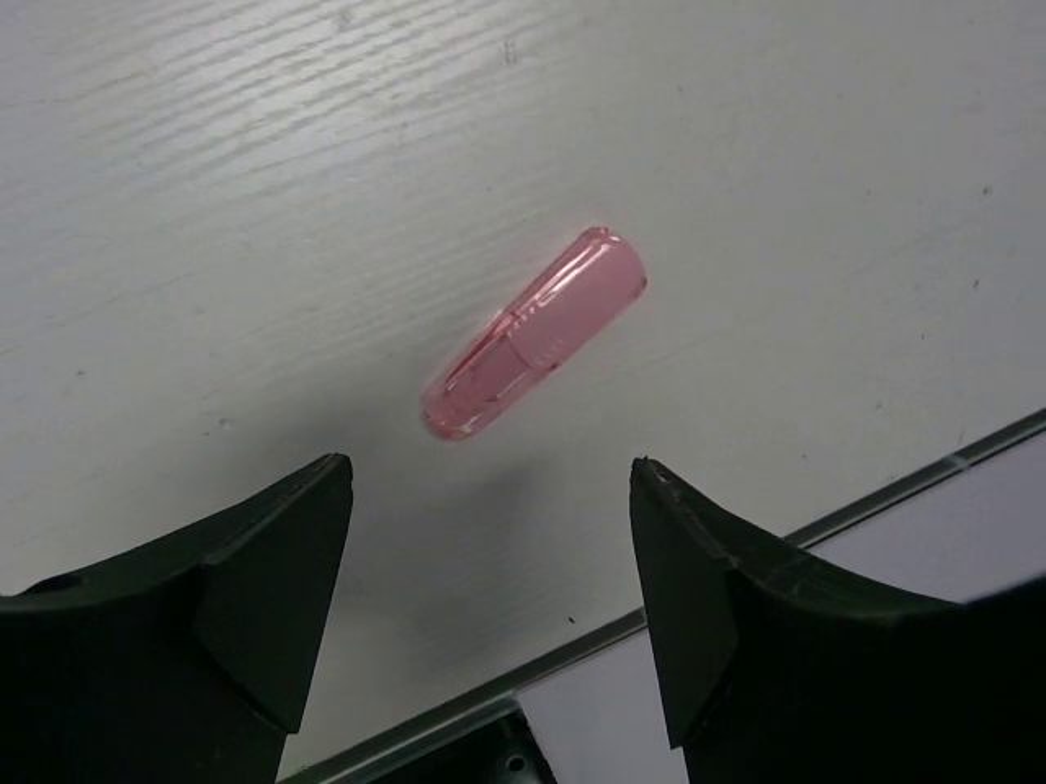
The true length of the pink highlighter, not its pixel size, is 8.7 centimetres.
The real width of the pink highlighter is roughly 2.6 centimetres.
